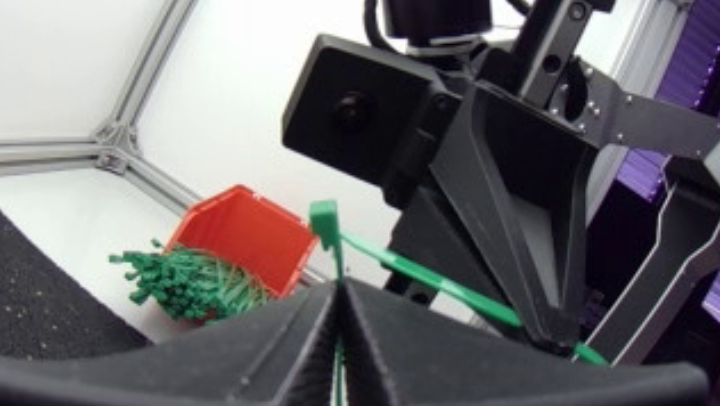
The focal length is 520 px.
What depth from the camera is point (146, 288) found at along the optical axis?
17.91 inches

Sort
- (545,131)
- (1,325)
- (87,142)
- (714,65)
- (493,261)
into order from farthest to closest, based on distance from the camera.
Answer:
(714,65) > (87,142) > (1,325) > (545,131) > (493,261)

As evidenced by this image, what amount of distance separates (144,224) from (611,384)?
0.774m

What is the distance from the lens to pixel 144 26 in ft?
2.629

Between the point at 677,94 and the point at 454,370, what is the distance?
2777 millimetres

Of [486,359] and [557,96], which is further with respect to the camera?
[557,96]

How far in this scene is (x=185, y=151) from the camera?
869mm

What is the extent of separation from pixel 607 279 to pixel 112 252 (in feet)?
5.392

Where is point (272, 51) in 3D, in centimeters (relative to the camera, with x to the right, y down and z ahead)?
(-14.5, -25.1, 82.3)

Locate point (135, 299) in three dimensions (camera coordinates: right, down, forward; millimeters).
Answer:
(-210, 95, 451)

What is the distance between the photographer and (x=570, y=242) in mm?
130

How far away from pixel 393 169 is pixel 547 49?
71mm

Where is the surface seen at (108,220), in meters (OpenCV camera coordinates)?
(-0.358, 0.030, 0.676)

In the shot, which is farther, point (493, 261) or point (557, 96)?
point (557, 96)

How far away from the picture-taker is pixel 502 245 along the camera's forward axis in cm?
12.1

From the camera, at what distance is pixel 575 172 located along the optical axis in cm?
15.4

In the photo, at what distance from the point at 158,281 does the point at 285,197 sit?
15.94 inches

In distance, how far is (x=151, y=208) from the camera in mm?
803

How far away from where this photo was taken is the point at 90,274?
20.89 inches

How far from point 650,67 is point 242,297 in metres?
0.686

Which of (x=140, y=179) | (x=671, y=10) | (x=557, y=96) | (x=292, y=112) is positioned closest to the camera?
(x=292, y=112)

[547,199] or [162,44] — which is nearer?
[547,199]

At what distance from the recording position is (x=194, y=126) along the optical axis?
0.860 meters
